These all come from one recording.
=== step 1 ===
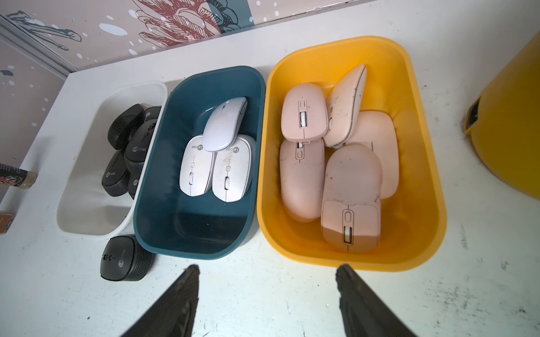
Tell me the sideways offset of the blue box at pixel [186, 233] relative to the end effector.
124 millimetres to the left.
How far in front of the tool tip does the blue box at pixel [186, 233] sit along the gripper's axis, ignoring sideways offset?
148 millimetres.
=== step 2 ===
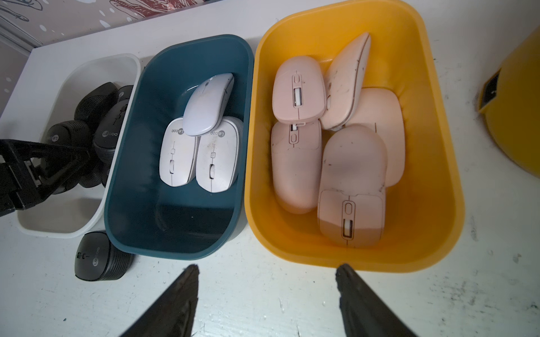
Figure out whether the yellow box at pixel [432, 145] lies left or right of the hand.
Right.
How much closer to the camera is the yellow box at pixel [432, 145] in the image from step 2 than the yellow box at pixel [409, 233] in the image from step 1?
30 millimetres.
